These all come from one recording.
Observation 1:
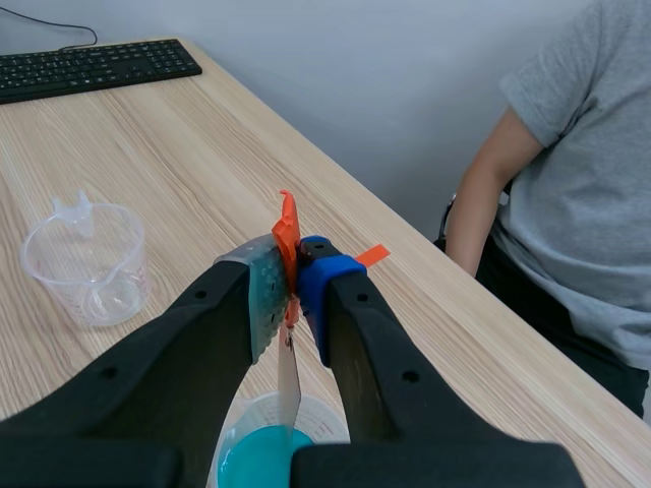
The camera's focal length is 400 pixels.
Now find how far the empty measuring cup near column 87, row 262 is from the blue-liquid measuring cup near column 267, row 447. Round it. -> Approximately 26 centimetres
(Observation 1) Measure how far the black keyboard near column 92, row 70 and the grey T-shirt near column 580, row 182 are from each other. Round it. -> Approximately 81 centimetres
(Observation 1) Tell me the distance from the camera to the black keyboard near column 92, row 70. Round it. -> Approximately 65 centimetres
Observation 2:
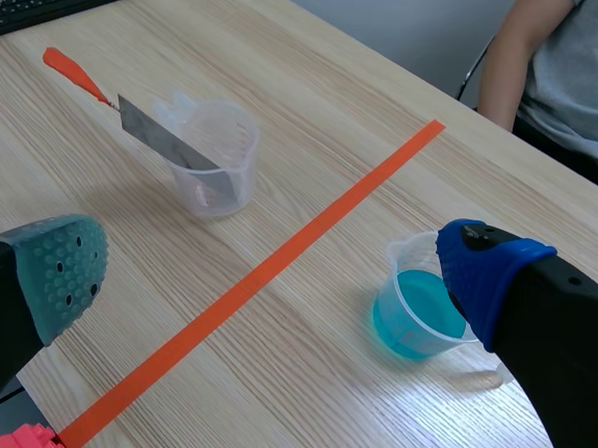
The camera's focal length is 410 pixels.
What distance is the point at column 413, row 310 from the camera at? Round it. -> Approximately 36 centimetres
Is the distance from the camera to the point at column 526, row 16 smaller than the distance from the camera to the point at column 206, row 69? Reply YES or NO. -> NO
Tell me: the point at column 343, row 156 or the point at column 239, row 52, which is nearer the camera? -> The point at column 343, row 156
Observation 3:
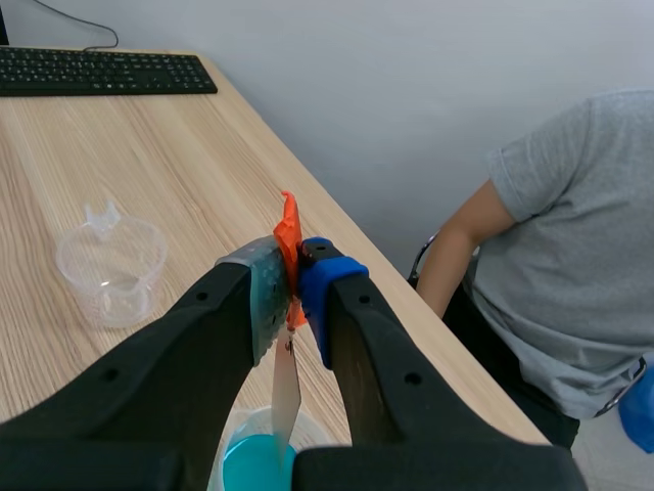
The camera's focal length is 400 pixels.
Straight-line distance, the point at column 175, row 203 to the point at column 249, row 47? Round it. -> Approximately 46 centimetres
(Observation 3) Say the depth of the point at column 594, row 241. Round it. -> Approximately 66 centimetres
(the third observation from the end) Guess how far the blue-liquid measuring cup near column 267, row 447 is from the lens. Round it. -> Approximately 30 centimetres
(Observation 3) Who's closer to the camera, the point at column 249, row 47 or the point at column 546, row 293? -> The point at column 546, row 293
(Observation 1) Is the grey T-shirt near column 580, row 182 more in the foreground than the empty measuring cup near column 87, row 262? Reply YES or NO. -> NO
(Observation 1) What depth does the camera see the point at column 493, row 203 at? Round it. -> Approximately 72 centimetres
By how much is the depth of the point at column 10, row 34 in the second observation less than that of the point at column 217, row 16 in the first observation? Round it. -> 22 centimetres
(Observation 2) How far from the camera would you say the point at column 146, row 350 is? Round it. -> Approximately 35 centimetres
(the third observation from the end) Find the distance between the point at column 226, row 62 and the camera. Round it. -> Approximately 84 centimetres
